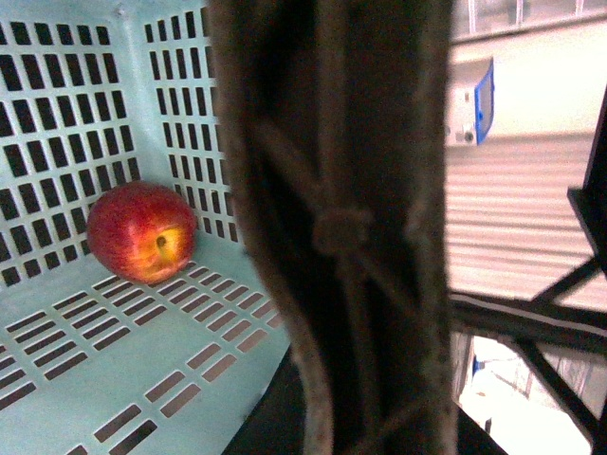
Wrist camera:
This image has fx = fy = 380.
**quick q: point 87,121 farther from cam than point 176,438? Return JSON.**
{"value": true}

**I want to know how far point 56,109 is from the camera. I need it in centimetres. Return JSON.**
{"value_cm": 25.8}

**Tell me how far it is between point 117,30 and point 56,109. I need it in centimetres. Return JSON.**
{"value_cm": 7.4}

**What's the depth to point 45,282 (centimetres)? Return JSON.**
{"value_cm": 27.9}

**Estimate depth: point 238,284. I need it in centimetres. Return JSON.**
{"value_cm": 29.9}

